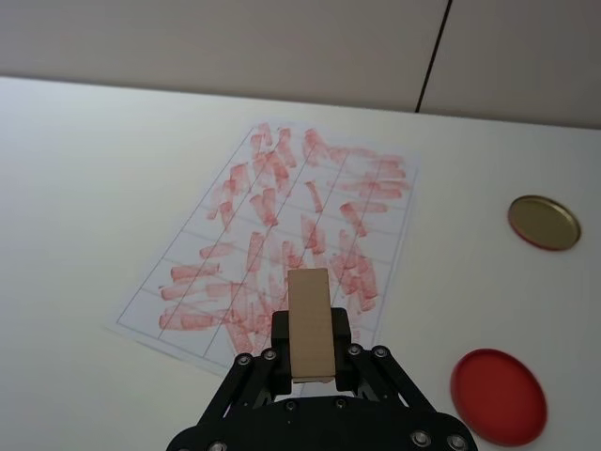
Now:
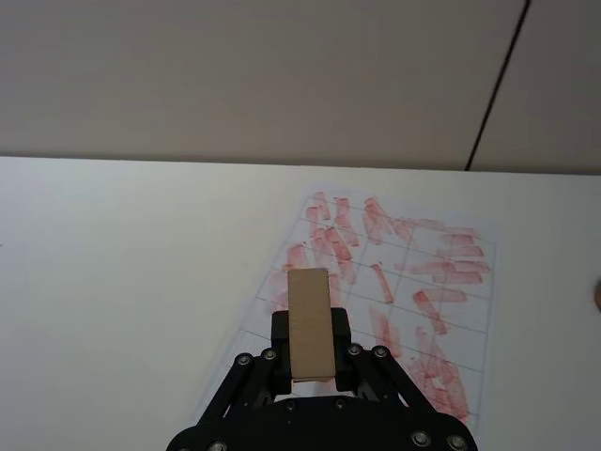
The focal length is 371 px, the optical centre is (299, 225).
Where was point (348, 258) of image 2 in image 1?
[286, 177]
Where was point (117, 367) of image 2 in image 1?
[63, 260]
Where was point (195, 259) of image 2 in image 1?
[143, 174]
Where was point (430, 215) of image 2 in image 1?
[363, 145]
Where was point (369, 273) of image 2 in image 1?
[303, 189]
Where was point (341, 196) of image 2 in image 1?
[284, 127]
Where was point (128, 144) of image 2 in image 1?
[81, 74]
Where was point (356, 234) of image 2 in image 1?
[294, 158]
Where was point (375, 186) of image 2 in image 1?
[316, 120]
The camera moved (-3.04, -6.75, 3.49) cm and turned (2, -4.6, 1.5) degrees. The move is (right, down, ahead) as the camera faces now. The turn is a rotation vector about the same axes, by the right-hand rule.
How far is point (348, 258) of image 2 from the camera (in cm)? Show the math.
Same point in image 1: (286, 177)
Lens distortion: small
Corrected for the turn = (286, 177) rotated by (-2, 4.6, -1.5) degrees = (315, 190)
Shift in y = 190 - 258 = -68 px
Pixels from centre = 190 - 225 = -35 px
Depth = (focal length * move down - pixels from centre * move ahead) / shift = (371 * (-6.75) - (-35) * 3.49) / (-68) = (-2504.25 - (-122.15)) / (-68) = -2382.1 / (-68) = 35.0 cm
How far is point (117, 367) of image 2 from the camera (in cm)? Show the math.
Same point in image 1: (63, 260)
Lens distortion: small
Corrected for the turn = (63, 260) rotated by (-2, 4.6, -1.5) degrees = (103, 277)
Shift in y = 277 - 367 = -90 px
Pixels from centre = 277 - 225 = 52 px
Depth = (focal length * move down - pixels from centre * move ahead) / shift = (371 * (-6.75) - 52 * 3.49) / (-90) = (-2504.25 - 181.48) / (-90) = -2685.73 / (-90) = 29.8 cm
